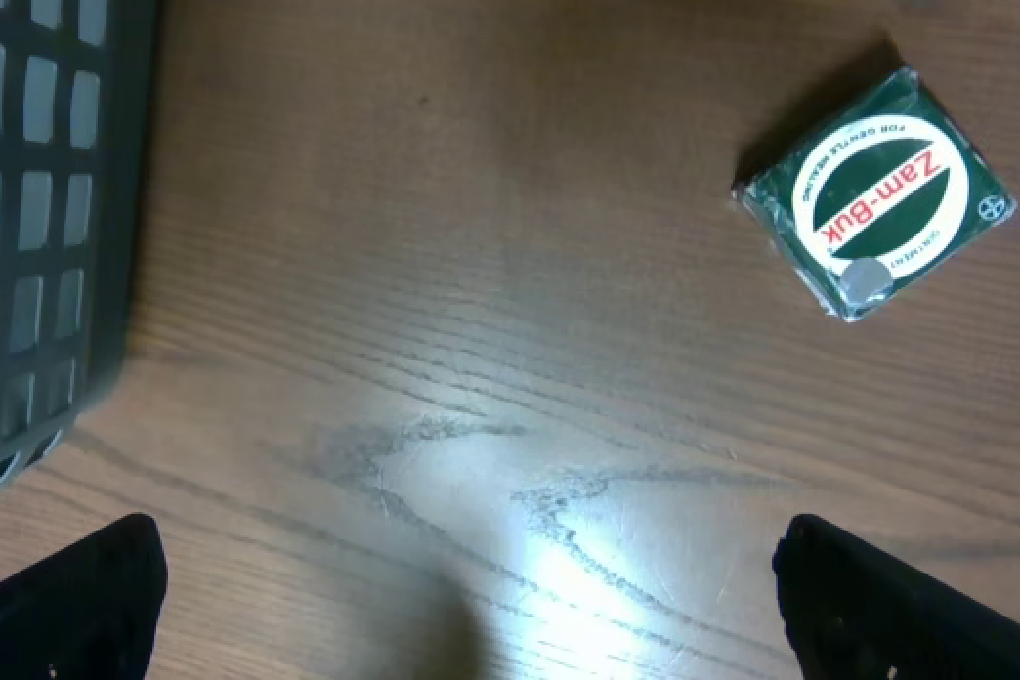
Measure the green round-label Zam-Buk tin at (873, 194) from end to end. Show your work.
True span ≈ 6.1 cm
Edge pixels: (825, 127), (929, 271)
Span in pixels = √((929 − 825)² + (271 − 127)²) = 178 px
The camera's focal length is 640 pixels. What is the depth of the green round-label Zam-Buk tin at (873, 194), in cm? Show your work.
Distance = focal length × true span ÷ span in pixels = 640 × 6.1 ÷ 178 = 21.9 cm
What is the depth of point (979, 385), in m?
0.24
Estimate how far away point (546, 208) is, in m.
0.26
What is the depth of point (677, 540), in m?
0.27
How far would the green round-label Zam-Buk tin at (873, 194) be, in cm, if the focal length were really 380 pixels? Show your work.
Distance = focal length × true span ÷ span in pixels = 380 × 6.1 ÷ 178 = 13.0 cm
